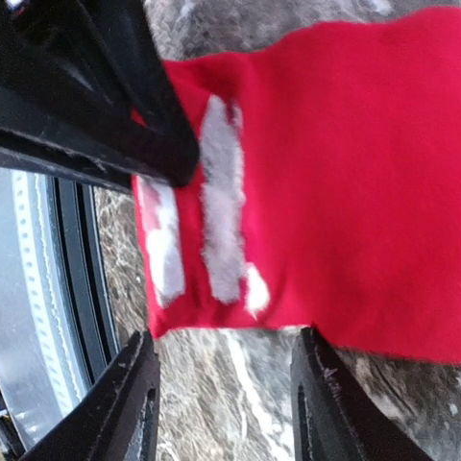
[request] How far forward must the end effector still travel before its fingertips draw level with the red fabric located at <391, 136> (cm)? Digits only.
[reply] 1.5
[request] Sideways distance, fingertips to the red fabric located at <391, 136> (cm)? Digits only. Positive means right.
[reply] 3.5
